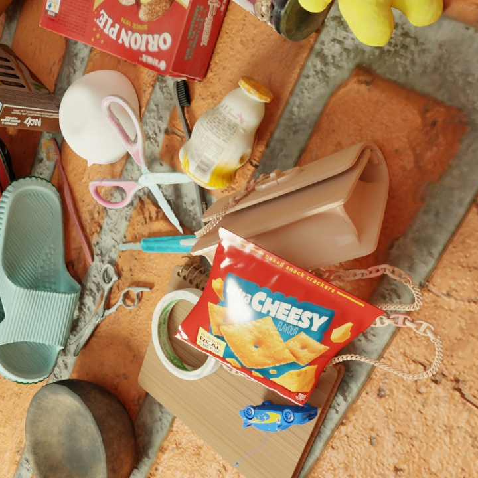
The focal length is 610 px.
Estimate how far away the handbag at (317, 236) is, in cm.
54.6
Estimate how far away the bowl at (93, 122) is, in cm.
73.3
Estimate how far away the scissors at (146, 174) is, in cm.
67.7
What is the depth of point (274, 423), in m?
0.546
